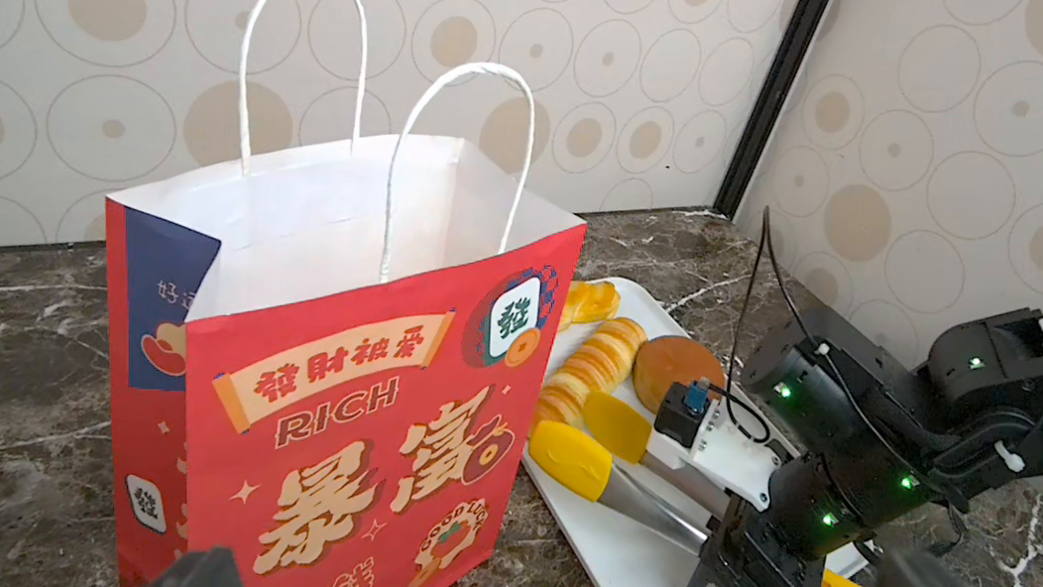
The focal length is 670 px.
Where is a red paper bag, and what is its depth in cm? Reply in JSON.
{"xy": [336, 306], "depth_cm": 27.0}
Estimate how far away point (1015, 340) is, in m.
0.380
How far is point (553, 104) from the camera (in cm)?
89.1
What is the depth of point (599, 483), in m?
0.531
